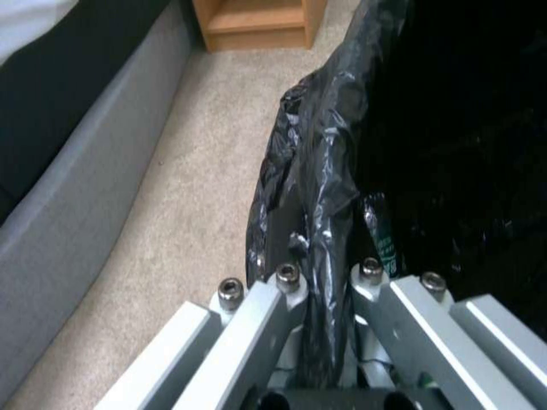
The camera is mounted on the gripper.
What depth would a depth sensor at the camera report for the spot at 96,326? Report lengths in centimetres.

55 cm.

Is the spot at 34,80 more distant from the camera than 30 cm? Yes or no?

Yes.

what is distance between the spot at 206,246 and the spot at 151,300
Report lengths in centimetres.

13 cm.

